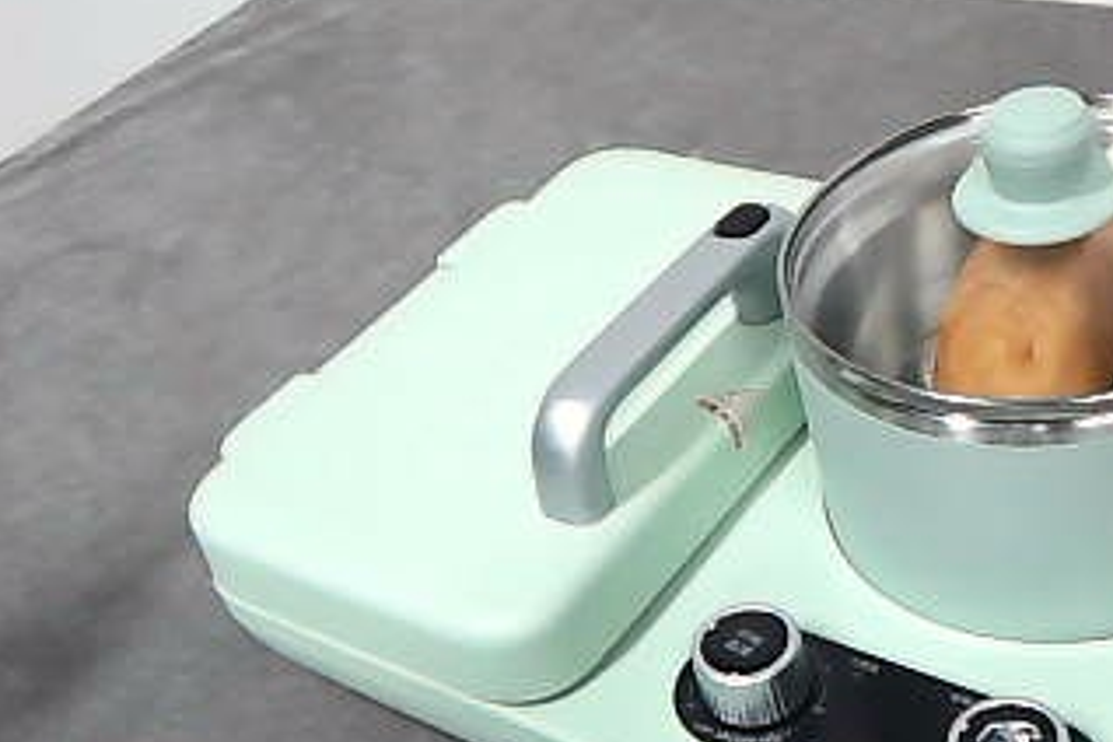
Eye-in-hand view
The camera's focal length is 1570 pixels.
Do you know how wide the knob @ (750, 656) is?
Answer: ~3.4 cm.
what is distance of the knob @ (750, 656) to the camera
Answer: ~45.8 cm.
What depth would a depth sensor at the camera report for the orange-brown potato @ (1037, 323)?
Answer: ~44.9 cm.
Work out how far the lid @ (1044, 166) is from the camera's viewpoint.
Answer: ~42.7 cm.
